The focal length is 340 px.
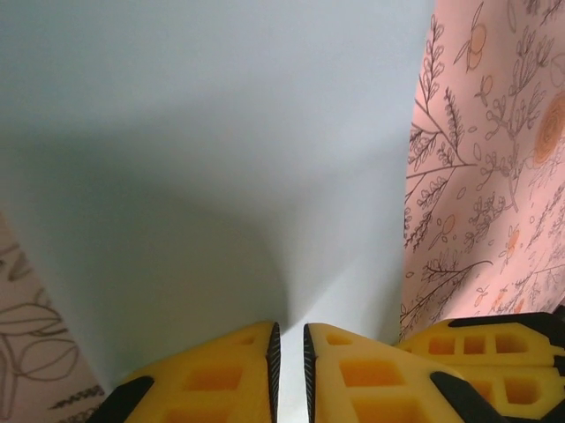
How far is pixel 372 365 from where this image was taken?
0.070 m

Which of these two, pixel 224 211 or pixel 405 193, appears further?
pixel 405 193

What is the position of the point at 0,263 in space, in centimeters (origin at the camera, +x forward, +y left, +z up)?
(5.2, 4.3, -0.8)

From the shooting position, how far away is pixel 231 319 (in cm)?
8.3

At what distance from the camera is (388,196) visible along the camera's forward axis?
0.355 ft

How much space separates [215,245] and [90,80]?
37 mm

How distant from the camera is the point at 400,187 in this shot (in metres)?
0.111

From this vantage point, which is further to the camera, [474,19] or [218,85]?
[474,19]

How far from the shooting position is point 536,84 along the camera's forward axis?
0.494 ft

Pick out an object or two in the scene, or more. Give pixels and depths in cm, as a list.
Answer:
- paper [221,176]: 6.8 cm

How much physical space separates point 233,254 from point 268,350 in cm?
2.2

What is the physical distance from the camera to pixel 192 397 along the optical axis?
2.26 inches

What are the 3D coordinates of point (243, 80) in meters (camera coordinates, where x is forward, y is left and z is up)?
(0.064, 0.008, 0.025)

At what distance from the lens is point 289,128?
7.5cm

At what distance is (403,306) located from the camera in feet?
0.464

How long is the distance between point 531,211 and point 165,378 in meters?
0.228

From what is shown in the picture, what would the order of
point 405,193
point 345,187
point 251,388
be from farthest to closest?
point 405,193, point 345,187, point 251,388

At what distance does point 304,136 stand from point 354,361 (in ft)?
0.162
